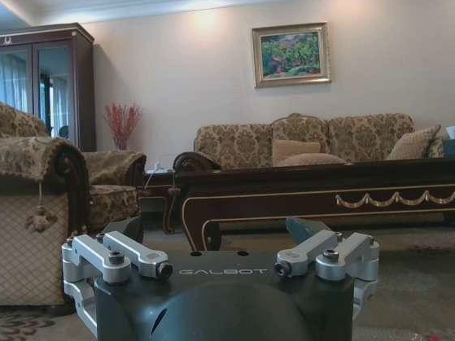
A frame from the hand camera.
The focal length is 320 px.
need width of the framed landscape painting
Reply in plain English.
The real width of the framed landscape painting is roughly 783 millimetres.
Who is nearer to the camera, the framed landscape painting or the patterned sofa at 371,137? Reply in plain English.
Between the patterned sofa at 371,137 and the framed landscape painting, the nearer to the camera turns out to be the patterned sofa.
